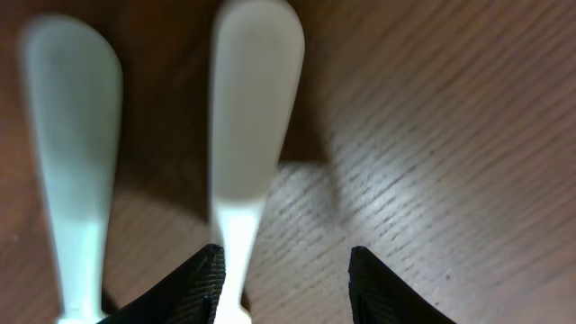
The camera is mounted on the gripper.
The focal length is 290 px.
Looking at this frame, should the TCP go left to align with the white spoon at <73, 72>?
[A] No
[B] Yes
B
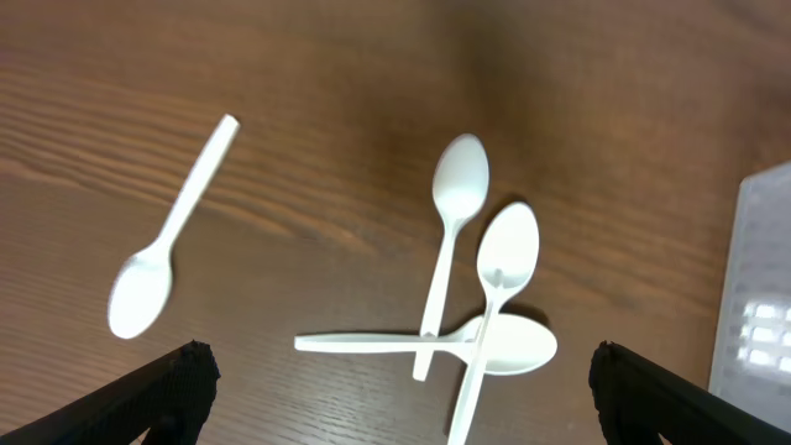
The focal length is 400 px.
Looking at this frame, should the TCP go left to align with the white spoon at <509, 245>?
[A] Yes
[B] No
B
